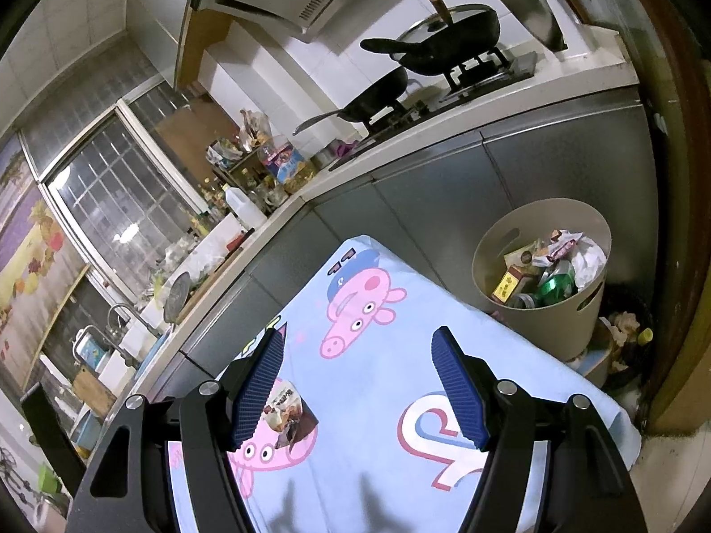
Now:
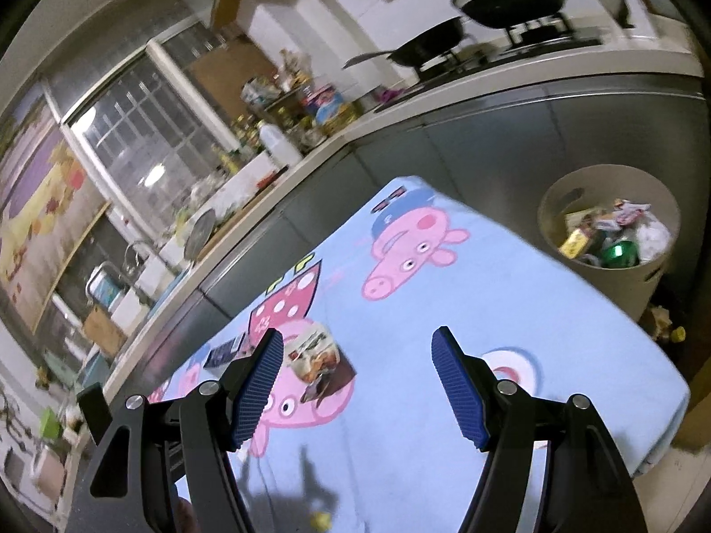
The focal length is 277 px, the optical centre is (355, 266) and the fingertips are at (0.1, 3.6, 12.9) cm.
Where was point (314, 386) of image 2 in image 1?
[284, 435]
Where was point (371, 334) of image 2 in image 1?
[328, 388]
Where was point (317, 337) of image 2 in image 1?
[286, 393]
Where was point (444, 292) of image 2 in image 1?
[386, 348]
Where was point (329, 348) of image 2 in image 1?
[295, 402]
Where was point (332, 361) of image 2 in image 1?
[297, 413]
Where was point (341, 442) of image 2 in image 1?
[311, 479]
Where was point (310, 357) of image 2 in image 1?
[280, 411]
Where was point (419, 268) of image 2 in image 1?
[365, 327]
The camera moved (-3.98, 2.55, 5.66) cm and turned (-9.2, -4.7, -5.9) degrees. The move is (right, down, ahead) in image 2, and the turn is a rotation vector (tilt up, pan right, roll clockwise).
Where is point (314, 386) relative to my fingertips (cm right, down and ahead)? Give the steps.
Same point in image 1: (284, 435)
Lens distortion: too large to triangulate
Depth by eye ~ 28.7 cm
Right of the camera ~ -4.6 cm
Down from the camera ~ 13.5 cm
From the fingertips = (right, down, depth) - fingertips = (-4.6, 13.5, 28.7) - (0.1, 3.6, 12.9) = (-4.7, 9.9, 15.8) cm
If I closed now, would that point be between the fingertips? no
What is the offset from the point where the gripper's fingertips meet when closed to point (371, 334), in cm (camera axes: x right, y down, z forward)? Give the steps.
Same point in image 1: (328, 388)
Lens distortion: too large to triangulate
Depth by eye ~ 32.4 cm
Right of the camera ~ 1.8 cm
Down from the camera ~ 8.1 cm
From the fingertips = (right, down, depth) - fingertips = (1.8, 8.1, 32.4) - (0.1, 3.6, 12.9) = (1.7, 4.5, 19.5) cm
If I closed now, would that point be between the fingertips? no
